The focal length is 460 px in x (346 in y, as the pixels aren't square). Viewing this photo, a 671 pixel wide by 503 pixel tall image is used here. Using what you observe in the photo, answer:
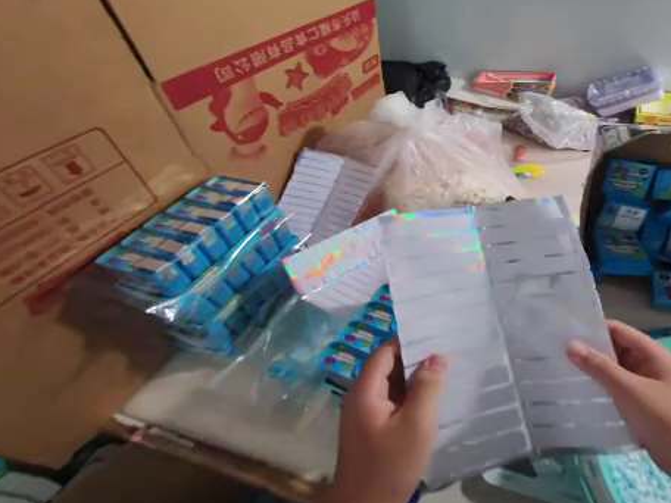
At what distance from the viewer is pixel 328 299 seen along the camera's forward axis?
0.767m

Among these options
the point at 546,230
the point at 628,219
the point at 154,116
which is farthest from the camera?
the point at 628,219

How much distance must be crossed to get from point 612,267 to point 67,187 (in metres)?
0.726

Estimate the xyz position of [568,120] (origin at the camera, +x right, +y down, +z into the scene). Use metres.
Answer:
(0.525, -0.389, 0.928)

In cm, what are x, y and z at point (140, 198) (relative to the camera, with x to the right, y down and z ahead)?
(-23.6, -9.6, 67.8)

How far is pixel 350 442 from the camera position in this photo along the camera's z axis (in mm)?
356

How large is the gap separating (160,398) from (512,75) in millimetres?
1149

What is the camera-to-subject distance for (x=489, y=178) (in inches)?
34.76

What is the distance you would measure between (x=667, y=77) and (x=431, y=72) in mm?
634

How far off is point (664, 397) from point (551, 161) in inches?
33.90

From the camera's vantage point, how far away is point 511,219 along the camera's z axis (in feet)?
1.215

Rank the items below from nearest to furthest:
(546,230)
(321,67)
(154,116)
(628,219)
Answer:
1. (546,230)
2. (154,116)
3. (628,219)
4. (321,67)

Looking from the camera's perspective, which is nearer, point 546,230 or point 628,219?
point 546,230

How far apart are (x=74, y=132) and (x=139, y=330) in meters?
0.402

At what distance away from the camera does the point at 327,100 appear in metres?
0.895

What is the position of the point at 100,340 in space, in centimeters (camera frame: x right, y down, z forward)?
(-28.1, 13.6, 76.0)

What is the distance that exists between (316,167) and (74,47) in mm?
477

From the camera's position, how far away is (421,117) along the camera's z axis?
823 mm

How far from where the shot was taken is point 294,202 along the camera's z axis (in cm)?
94.6

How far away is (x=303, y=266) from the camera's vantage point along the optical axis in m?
0.778

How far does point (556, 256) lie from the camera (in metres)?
0.359

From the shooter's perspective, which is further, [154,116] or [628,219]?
[628,219]
